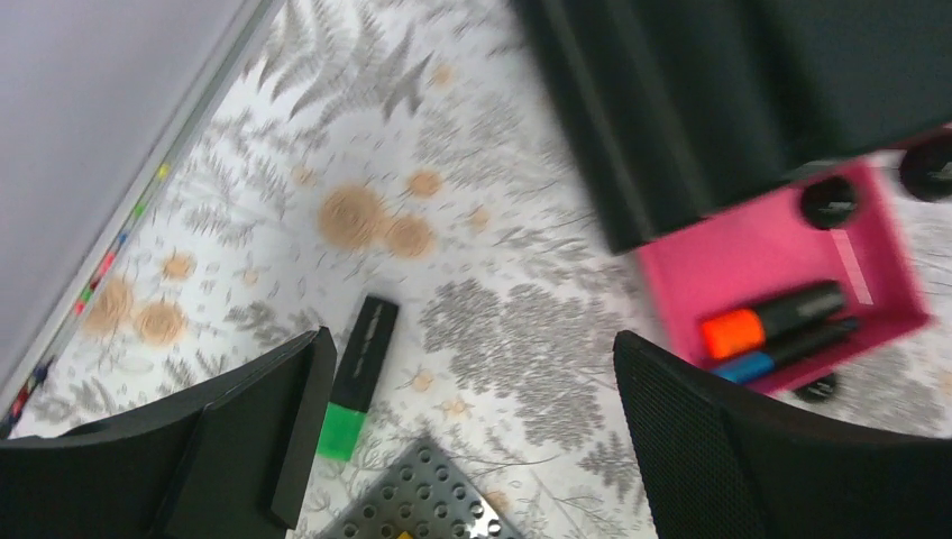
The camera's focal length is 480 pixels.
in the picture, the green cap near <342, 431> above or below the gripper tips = below
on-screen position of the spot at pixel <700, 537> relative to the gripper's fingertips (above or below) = below
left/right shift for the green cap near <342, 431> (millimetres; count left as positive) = 82
